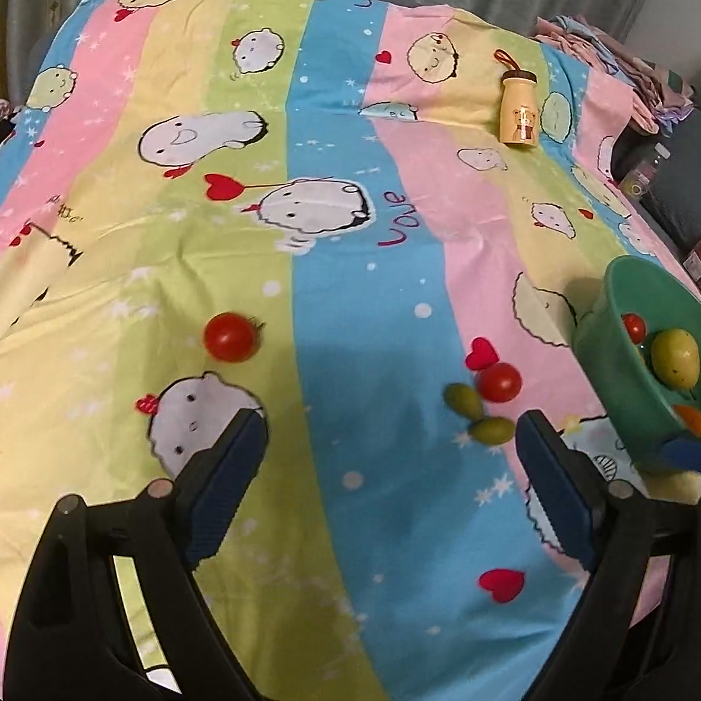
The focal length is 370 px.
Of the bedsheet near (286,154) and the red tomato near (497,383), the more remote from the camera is the bedsheet.
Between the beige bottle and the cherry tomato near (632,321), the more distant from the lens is the beige bottle.
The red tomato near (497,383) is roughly 0.03 metres across.
